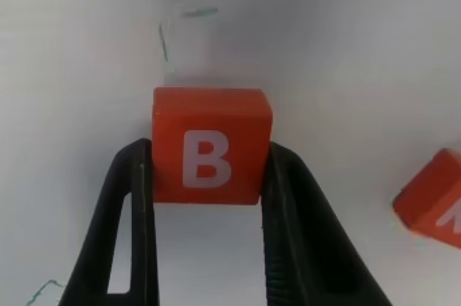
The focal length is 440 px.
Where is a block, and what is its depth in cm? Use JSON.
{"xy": [211, 121], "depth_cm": 11.5}
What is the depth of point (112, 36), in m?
0.132
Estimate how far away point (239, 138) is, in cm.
11.7
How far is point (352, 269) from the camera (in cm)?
8.4
